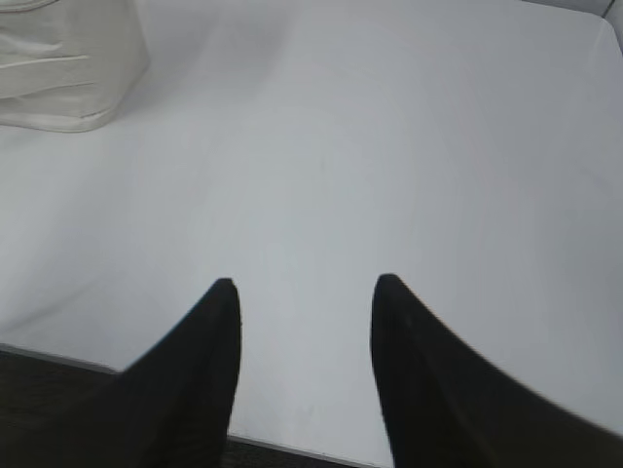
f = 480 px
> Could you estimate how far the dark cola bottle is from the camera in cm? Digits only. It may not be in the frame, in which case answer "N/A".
N/A
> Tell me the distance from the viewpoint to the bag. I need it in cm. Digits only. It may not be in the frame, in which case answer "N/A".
36.5
